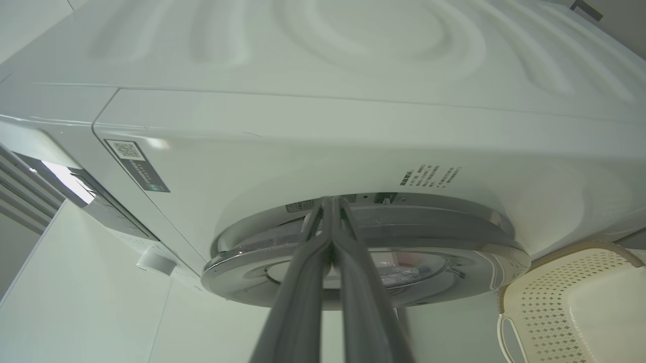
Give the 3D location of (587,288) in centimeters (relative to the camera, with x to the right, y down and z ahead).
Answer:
(45.5, 15.0, 40.6)

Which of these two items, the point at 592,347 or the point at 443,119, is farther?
the point at 592,347

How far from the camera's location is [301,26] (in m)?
0.225

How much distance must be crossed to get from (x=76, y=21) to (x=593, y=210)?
538 mm

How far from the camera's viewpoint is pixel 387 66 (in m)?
0.207

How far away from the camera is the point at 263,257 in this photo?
0.236 meters

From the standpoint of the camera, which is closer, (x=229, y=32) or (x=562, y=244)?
(x=229, y=32)

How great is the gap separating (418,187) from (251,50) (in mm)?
174

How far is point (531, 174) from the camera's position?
8.13 inches

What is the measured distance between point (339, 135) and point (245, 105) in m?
0.067

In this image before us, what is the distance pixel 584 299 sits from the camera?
0.420 meters

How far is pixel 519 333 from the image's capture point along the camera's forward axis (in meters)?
0.460

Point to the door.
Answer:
(453,262)

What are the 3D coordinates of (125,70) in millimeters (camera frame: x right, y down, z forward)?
(-141, -94, 173)

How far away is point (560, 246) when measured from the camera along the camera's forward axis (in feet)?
1.113

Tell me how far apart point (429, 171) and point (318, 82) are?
0.355 ft

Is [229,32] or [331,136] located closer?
[331,136]

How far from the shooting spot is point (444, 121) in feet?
0.593
